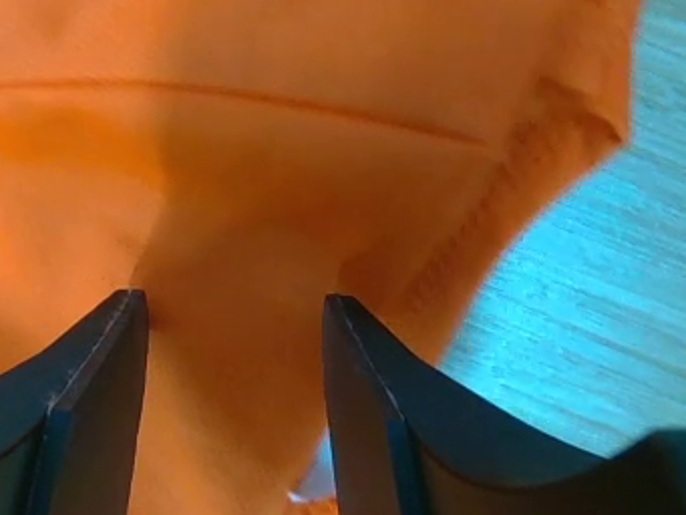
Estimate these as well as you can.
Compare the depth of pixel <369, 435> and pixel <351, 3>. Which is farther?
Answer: pixel <351, 3>
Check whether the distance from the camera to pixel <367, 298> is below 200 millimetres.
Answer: yep
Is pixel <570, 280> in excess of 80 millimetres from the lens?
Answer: yep
